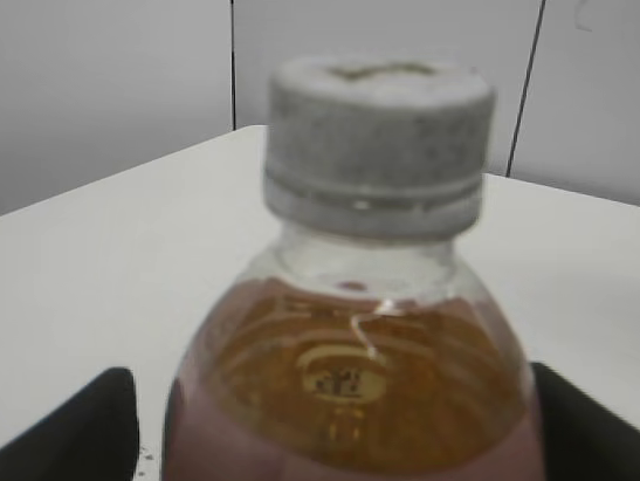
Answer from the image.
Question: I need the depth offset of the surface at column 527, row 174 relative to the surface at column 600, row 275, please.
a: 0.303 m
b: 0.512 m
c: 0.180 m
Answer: c

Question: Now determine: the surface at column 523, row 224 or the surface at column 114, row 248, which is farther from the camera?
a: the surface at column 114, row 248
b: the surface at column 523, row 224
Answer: b

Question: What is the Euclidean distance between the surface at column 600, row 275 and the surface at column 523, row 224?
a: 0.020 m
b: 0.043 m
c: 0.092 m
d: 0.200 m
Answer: c

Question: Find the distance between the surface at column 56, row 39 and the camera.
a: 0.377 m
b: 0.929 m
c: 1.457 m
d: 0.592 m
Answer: d

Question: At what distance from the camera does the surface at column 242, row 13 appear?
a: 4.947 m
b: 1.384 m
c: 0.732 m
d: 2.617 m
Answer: c

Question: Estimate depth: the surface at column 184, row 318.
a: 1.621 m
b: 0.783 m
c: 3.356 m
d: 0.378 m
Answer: d

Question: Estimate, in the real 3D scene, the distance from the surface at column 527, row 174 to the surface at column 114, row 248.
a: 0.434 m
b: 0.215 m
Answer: a

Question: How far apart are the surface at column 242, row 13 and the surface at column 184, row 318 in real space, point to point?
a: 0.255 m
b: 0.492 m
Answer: b

